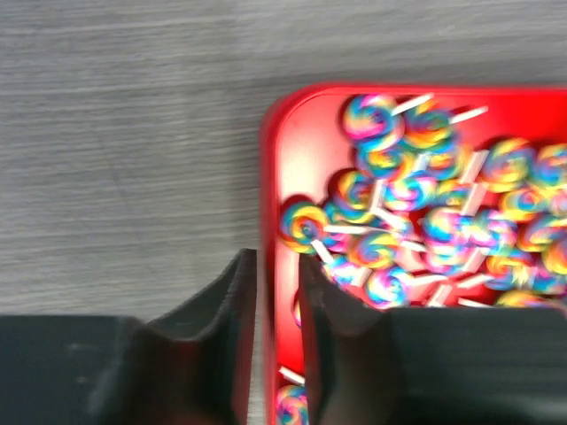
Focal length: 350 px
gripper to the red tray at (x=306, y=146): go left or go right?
right
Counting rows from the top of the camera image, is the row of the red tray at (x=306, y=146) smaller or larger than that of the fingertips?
smaller
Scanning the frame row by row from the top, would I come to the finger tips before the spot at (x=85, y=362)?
yes
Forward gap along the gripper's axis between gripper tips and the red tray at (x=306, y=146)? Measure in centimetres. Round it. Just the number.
5
